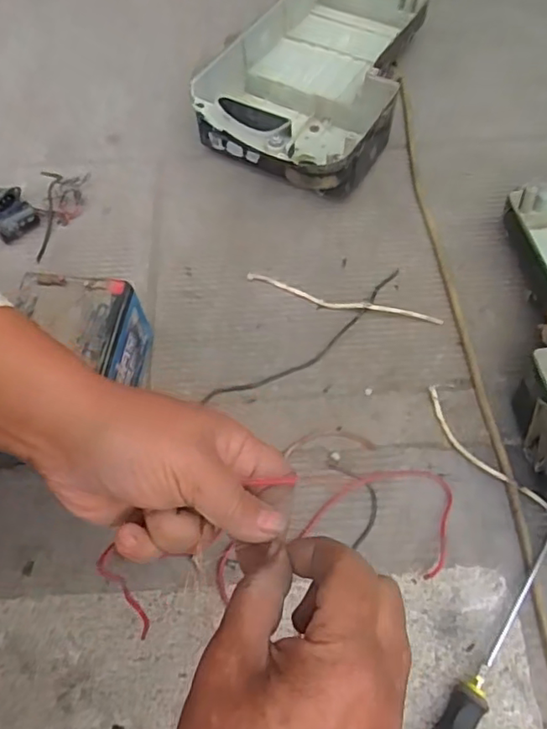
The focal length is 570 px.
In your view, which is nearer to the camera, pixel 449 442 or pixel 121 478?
pixel 121 478

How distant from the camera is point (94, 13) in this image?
33.78 inches

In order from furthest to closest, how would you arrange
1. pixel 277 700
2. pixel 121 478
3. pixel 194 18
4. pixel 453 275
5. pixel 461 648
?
pixel 194 18, pixel 453 275, pixel 461 648, pixel 121 478, pixel 277 700

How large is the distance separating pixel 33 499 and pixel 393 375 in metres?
0.359

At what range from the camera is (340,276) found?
0.636 metres

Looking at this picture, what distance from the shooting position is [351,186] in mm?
657

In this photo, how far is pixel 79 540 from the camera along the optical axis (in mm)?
514

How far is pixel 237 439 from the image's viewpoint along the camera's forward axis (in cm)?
29.4

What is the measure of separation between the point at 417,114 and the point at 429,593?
23.90 inches

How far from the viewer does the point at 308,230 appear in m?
0.664

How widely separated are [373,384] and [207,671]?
0.390 meters

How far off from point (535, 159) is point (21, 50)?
720 mm

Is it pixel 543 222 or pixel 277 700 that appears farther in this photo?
pixel 543 222

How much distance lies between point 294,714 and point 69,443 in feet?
0.475

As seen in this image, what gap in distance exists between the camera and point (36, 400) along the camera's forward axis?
269 mm

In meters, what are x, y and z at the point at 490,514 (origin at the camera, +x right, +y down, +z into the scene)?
(0.196, 0.135, 0.513)

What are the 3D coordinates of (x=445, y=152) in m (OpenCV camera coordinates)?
(0.221, -0.273, 0.718)

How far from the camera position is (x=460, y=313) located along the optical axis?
1.998ft

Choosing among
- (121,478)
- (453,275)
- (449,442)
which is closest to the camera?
(121,478)

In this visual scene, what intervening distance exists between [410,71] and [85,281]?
0.578m

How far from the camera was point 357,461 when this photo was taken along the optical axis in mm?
544

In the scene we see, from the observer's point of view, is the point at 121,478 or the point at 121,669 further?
the point at 121,669

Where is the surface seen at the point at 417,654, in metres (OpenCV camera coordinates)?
(0.117, 0.235, 0.469)
